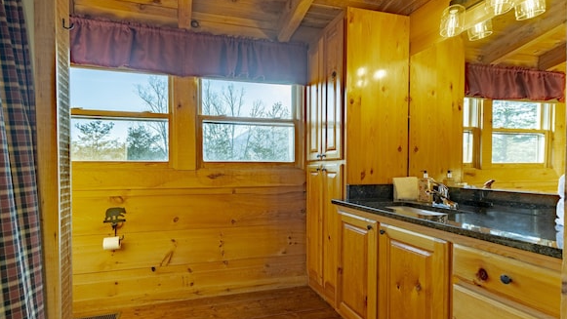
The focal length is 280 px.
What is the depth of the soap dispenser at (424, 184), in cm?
186.3
